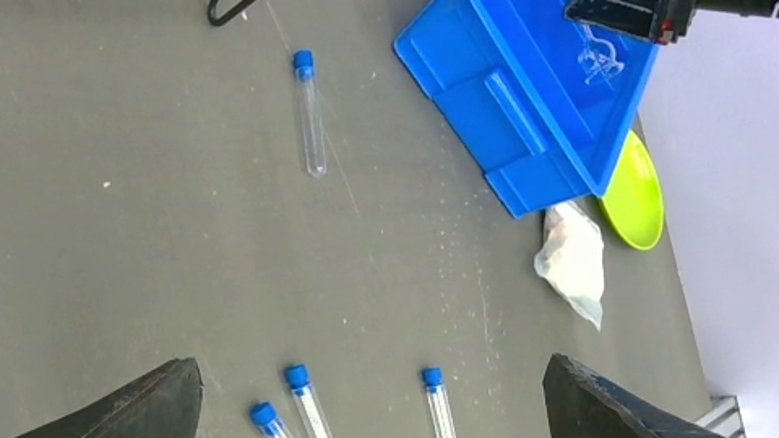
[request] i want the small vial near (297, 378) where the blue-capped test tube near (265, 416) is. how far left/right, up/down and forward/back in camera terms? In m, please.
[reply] Left 0.016 m; down 0.018 m; back 0.020 m.
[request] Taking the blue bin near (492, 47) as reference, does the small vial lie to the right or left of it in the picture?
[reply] Left.
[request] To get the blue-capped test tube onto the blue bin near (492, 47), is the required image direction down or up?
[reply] Up.
